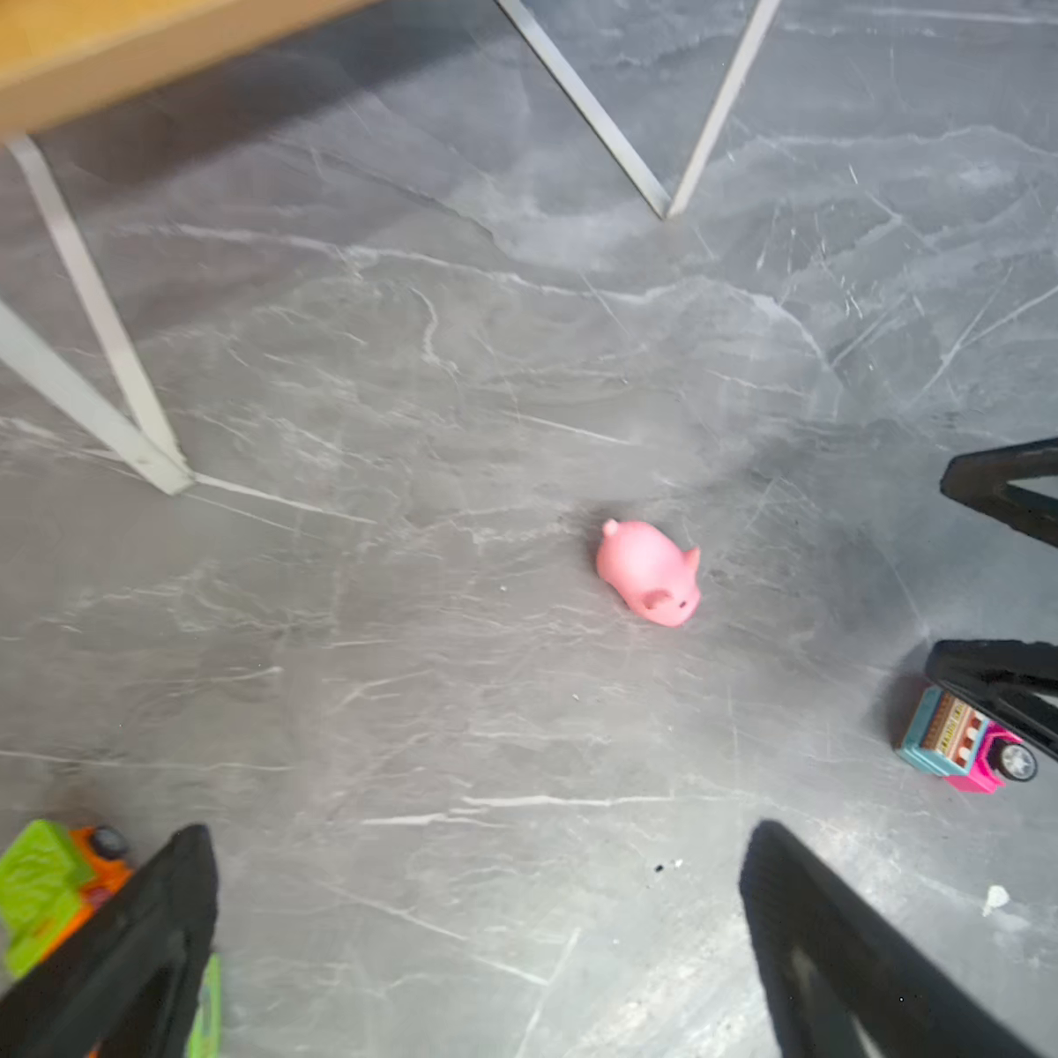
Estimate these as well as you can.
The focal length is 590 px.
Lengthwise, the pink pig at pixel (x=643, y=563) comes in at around 4.4 cm.
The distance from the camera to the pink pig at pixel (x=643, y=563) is 24.1 cm.
